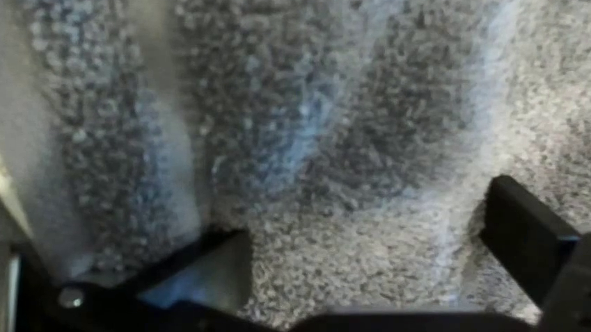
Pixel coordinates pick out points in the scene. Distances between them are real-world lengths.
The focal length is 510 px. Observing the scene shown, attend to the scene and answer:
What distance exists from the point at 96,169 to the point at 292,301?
7.2 centimetres

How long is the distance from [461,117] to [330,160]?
0.126 ft

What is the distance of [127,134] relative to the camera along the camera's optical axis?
0.11 metres

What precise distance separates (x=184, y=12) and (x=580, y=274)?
9.3cm

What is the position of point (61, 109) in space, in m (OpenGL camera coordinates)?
(-0.048, 0.012, -0.101)

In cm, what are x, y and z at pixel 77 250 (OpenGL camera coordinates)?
(-5.0, -1.9, -11.5)

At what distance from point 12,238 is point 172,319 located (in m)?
0.04

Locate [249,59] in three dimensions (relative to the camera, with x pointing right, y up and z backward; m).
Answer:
(-0.010, 0.024, -0.112)

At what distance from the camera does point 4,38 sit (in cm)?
9.3

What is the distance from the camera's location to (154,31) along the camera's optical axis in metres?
0.10

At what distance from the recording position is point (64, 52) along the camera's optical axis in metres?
0.10

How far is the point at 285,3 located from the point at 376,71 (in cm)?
3.4

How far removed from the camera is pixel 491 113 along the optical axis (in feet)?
0.49

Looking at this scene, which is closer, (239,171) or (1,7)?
(1,7)

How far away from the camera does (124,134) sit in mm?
109

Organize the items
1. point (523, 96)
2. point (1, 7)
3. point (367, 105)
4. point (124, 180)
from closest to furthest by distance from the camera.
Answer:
point (1, 7)
point (124, 180)
point (367, 105)
point (523, 96)

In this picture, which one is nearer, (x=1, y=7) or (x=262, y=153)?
(x=1, y=7)

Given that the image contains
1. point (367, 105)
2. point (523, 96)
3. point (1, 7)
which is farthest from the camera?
point (523, 96)

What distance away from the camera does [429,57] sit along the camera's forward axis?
13.2 centimetres

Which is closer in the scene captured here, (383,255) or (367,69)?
(367,69)

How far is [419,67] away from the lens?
133 millimetres

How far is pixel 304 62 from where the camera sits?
0.389ft

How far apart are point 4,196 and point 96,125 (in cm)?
2.5
